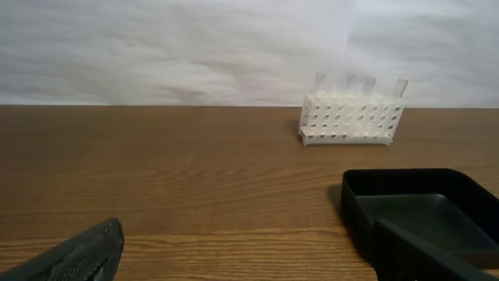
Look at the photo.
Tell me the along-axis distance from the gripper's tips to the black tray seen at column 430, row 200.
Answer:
238 millimeters
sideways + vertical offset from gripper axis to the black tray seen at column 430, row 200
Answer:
right 260 millimeters; down 168 millimeters
